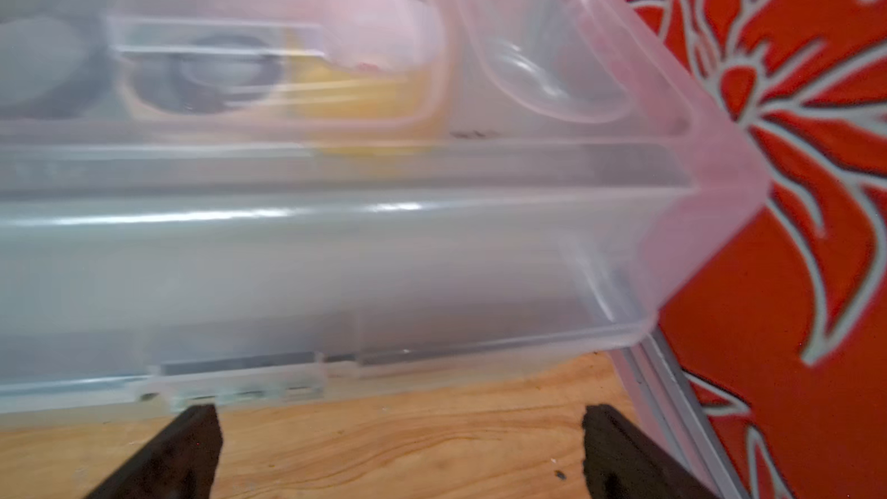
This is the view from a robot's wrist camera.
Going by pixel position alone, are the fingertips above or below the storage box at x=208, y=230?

Below.

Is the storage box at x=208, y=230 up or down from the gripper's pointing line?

Up.

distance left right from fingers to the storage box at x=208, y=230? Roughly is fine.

58 millimeters left.

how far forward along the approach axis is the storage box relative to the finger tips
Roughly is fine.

35 millimeters.

